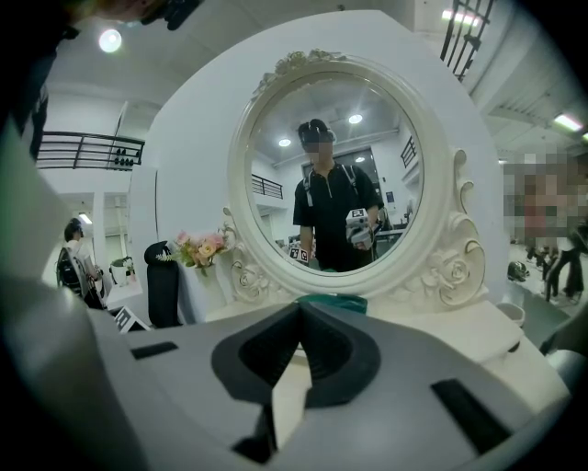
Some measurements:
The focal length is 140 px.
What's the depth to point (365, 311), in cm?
22.8
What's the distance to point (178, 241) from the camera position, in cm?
33.8
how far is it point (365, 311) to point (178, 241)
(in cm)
50.8
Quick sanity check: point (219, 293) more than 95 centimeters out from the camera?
No
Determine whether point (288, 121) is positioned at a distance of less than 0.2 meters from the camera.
No
